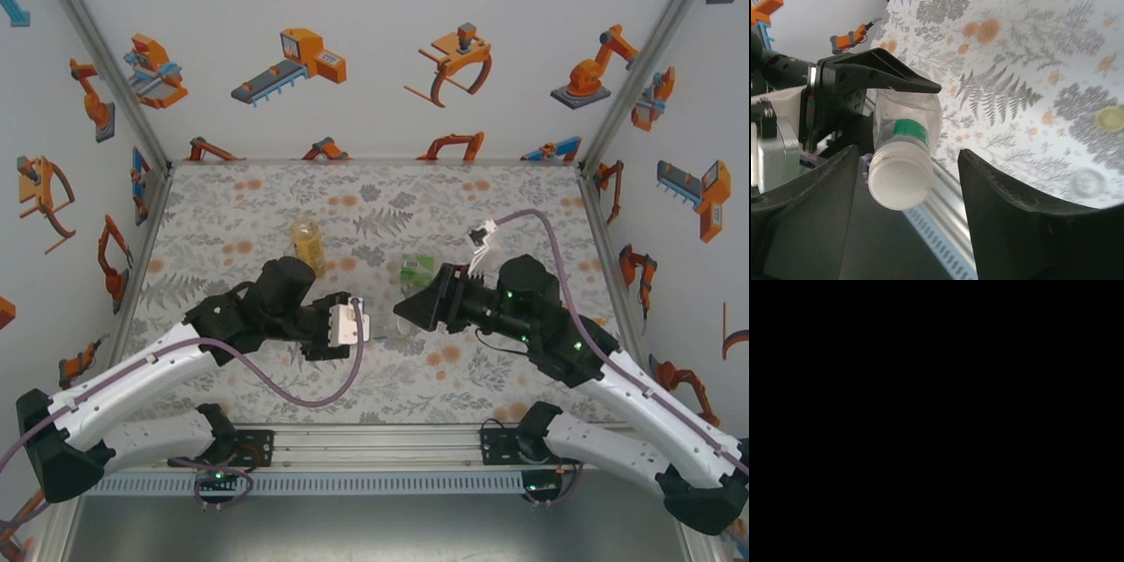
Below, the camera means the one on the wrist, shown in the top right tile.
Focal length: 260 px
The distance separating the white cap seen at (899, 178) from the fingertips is 0.7 inches.
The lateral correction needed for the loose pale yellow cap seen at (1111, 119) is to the right.
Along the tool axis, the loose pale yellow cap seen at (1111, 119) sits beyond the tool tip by 4.9 inches.
